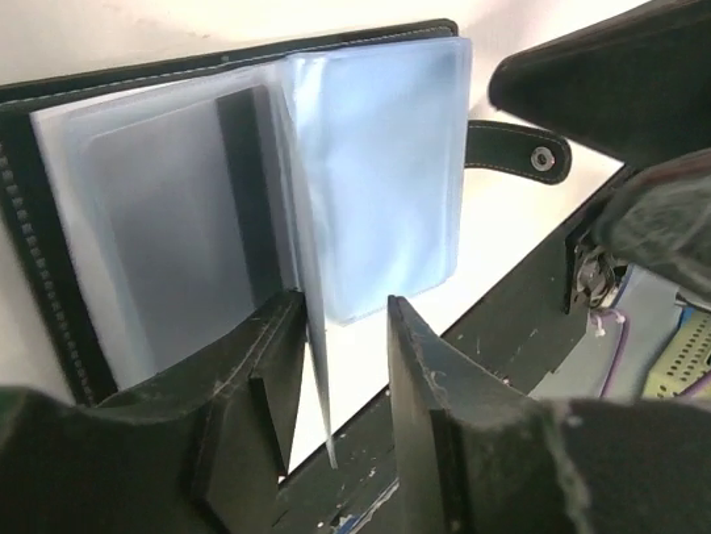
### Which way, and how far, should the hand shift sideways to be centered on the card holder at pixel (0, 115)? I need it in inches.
2.7 left

